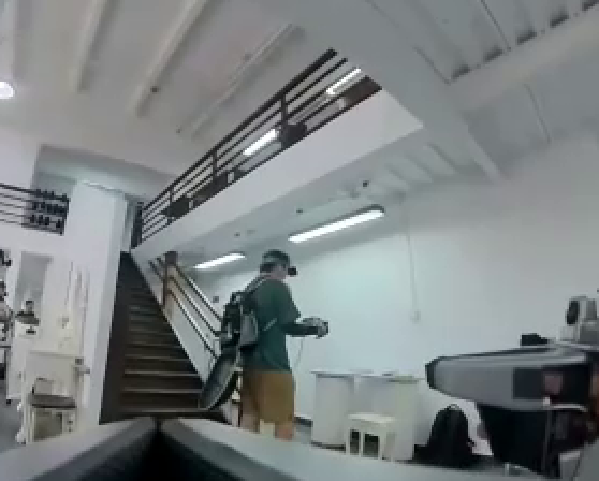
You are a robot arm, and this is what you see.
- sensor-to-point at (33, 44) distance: 14 feet
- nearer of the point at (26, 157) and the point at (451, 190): the point at (451, 190)
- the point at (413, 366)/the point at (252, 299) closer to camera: the point at (252, 299)
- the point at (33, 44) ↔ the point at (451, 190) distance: 23 feet
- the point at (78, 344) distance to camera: 7 feet
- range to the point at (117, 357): 7 feet
